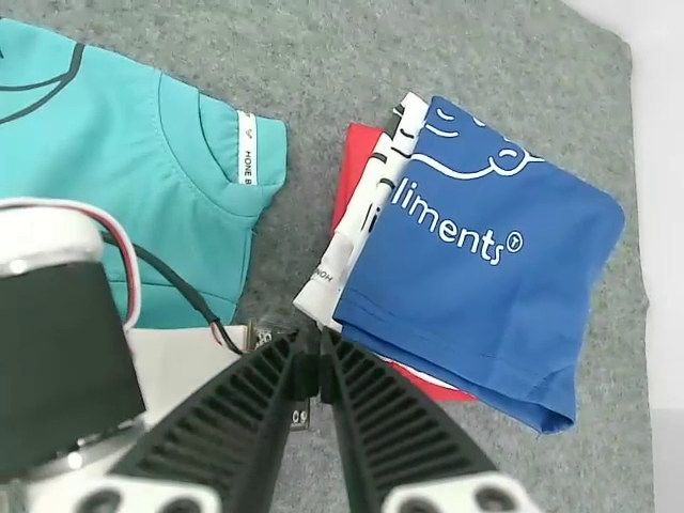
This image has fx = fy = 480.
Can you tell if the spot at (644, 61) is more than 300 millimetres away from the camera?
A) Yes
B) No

A

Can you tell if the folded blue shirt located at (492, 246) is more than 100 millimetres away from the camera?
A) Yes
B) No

A

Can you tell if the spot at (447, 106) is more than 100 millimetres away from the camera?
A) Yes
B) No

A

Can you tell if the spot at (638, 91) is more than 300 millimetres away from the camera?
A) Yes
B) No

A

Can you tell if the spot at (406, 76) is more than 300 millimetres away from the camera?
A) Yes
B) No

A

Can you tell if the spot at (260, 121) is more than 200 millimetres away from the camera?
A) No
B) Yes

B

